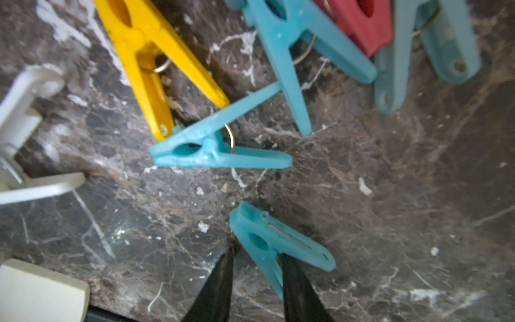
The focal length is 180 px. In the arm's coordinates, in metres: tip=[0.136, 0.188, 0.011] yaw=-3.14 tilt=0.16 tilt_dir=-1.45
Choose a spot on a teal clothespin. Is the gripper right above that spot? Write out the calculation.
Teal clothespin: pixel (279, 245)
Spot straight below the gripper: (257, 262)
Gap right in the image ≈ 0.010 m
Gap up in the image ≈ 0.019 m
Image right, in the arm's axes = (cos(yaw), sin(yaw)) = (cos(-3.14), sin(-3.14)) = (-1.000, -0.002)
Image up, in the arm's axes = (-sin(yaw), cos(yaw)) = (0.002, -1.000)
Move = gap right * image right + gap up * image up = 0.010 * (-1.000, -0.002) + 0.019 * (0.002, -1.000) = (-0.010, -0.019) m
Goal = tip + move = (0.136, 0.188) + (-0.010, -0.019) = (0.126, 0.169) m
Distance to move = sqrt((-0.010)^2 + (-0.019)^2) = 0.021 m
Lined up (within 0.02 m)? 0.021 >= 0.02, so no
